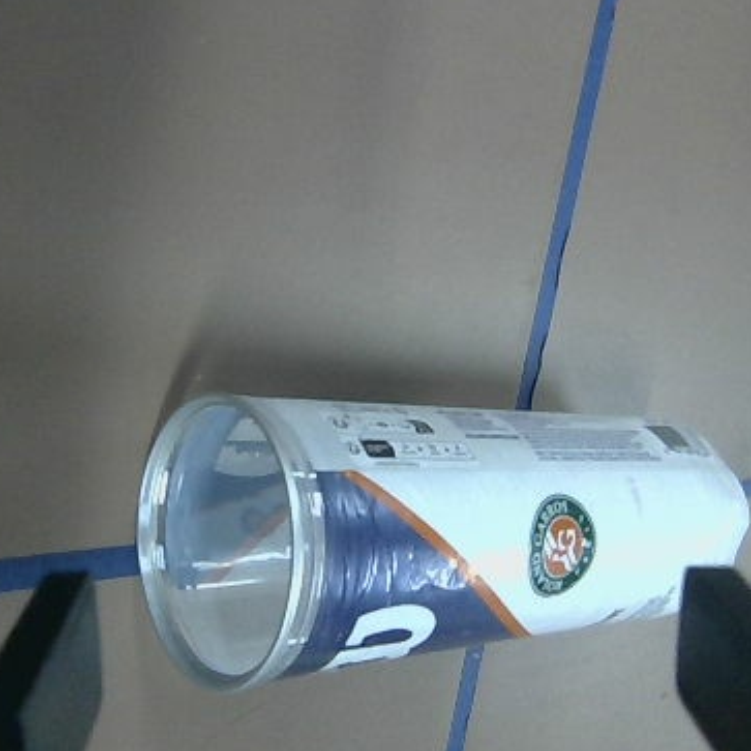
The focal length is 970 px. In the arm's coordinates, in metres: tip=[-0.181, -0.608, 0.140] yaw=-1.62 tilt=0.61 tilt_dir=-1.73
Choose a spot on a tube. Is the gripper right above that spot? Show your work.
Tube: at (447, 532)
Spot straight below the gripper: (95, 395)
Error right in the picture ~ 0.066 m
Error up in the picture ~ -0.031 m
Picture right, in the arm's axes = (cos(yaw), sin(yaw)) = (cos(-1.62), sin(-1.62)) = (-0.049, -0.999)
Picture up, in the arm's axes = (-sin(yaw), cos(yaw)) = (0.999, -0.049)
Move = error right * picture right + error up * picture up = 0.066 * (-0.049, -0.999) + (-0.031) * (0.999, -0.049) = (-0.034, -0.064) m
Target = tip + move = (-0.181, -0.608) + (-0.034, -0.064) = (-0.215, -0.672) m
Length of the move = sqrt((-0.034)**2 + (-0.064)**2) = 0.072 m
Lined up (within 0.02 m)? 0.072 >= 0.02, so no
